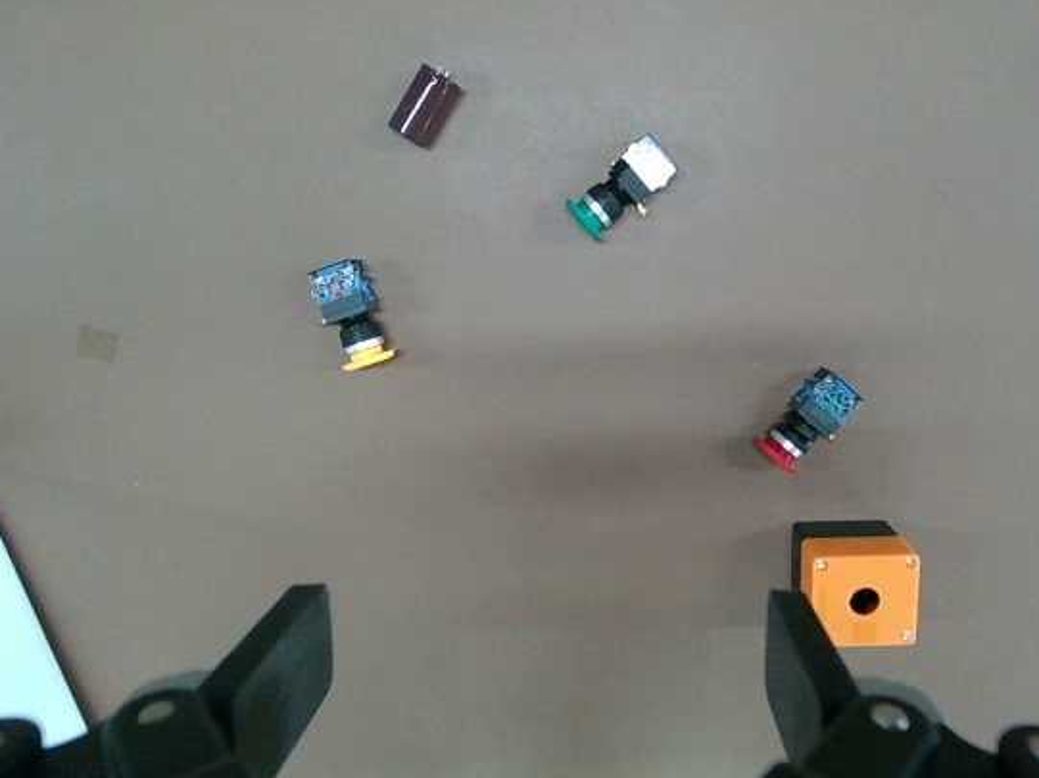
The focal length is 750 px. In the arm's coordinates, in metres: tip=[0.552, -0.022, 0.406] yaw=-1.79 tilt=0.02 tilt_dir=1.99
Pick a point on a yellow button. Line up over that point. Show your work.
Yellow button: pixel (352, 312)
Going straight down, the gripper lands at: (595, 344)
Offset right in the picture ≈ -0.174 m
Offset up in the picture ≈ 0.030 m
Picture right, in the arm's axes = (cos(yaw), sin(yaw)) = (cos(-1.79), sin(-1.79)) = (-0.217, -0.976)
Picture up, in the arm's axes = (-sin(yaw), cos(yaw)) = (0.976, -0.217)
Move = offset right × picture right + offset up × picture up = -0.174 × (-0.217, -0.976) + 0.030 × (0.976, -0.217) = (0.067, 0.163) m
Target = tip + move = (0.552, -0.022) + (0.067, 0.163) = (0.619, 0.141) m
Distance to move = √(0.067² + 0.163²) = 0.176 m
Already lined up (within 0.02 m)? 0.176 ≥ 0.02, so no
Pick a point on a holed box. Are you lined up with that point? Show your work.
Holed box: pixel (859, 584)
Going straight down, the gripper lands at: (595, 344)
Offset right in the picture ≈ 0.189 m
Offset up in the picture ≈ -0.170 m
Picture right, in the arm's axes = (cos(yaw), sin(yaw)) = (cos(-1.79), sin(-1.79)) = (-0.217, -0.976)
Picture up, in the arm's axes = (-sin(yaw), cos(yaw)) = (0.976, -0.217)
Move = offset right × picture right + offset up × picture up = 0.189 × (-0.217, -0.976) + (-0.170) × (0.976, -0.217) = (-0.207, -0.148) m
Target = tip + move = (0.552, -0.022) + (-0.207, -0.148) = (0.345, -0.170) m
Distance to move = √((-0.207)² + (-0.148)²) = 0.254 m
Lined up (within 0.02 m)? 0.254 ≥ 0.02, so no
